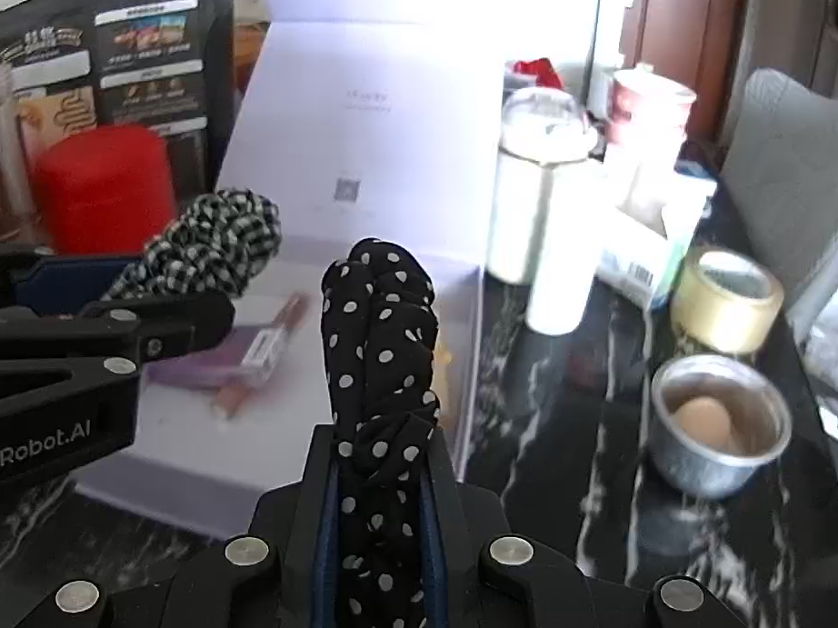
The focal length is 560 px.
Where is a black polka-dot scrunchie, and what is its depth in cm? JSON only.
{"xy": [377, 323], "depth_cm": 12.3}
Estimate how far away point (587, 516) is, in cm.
29.3
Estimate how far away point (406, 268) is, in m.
0.139
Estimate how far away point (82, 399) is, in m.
0.094
